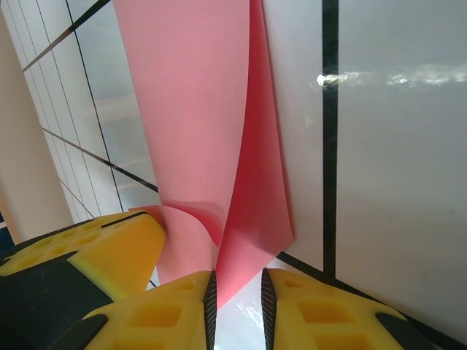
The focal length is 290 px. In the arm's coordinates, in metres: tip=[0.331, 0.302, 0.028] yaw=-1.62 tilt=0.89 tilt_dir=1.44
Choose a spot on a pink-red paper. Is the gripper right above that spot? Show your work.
Pink-red paper: pixel (198, 60)
Going straight down, the gripper lands at: (261, 270)
Error right in the picture ≈ -0.034 m
Error up in the picture ≈ 0.066 m
Picture right, in the arm's axes = (cos(yaw), sin(yaw)) = (cos(-1.62), sin(-1.62)) = (-0.049, -0.999)
Picture up, in the arm's axes = (-sin(yaw), cos(yaw)) = (0.999, -0.049)
Move = error right * picture right + error up * picture up = -0.034 * (-0.049, -0.999) + 0.066 * (0.999, -0.049) = (0.068, 0.031) m
Target = tip + move = (0.331, 0.302) + (0.068, 0.031) = (0.399, 0.333) m
Distance to move = sqrt(0.068^2 + 0.031^2) = 0.075 m
Lined up (within 0.02 m)? 0.075 >= 0.02, so no
